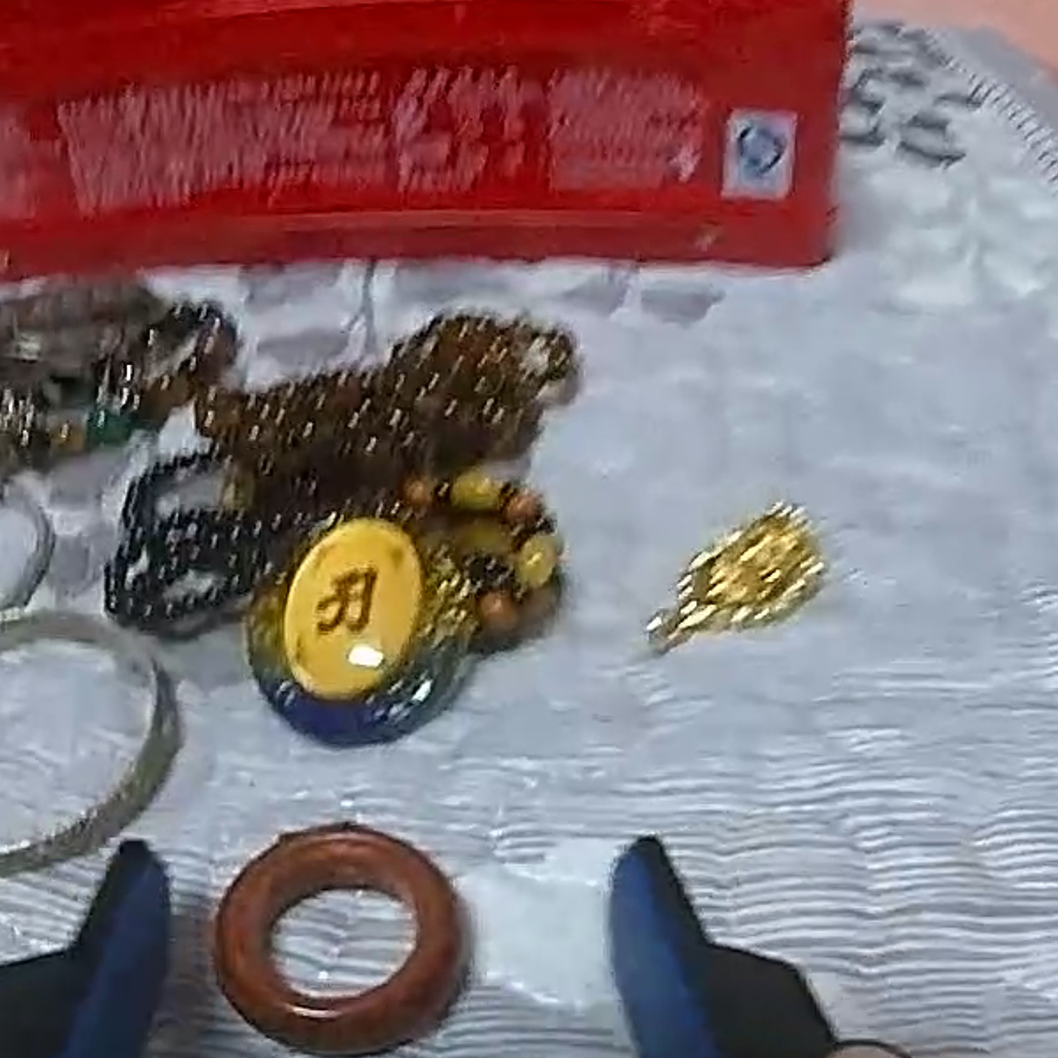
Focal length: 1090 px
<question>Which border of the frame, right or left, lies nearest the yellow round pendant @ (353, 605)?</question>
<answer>Left</answer>
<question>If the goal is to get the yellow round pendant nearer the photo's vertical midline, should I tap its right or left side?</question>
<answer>Left</answer>
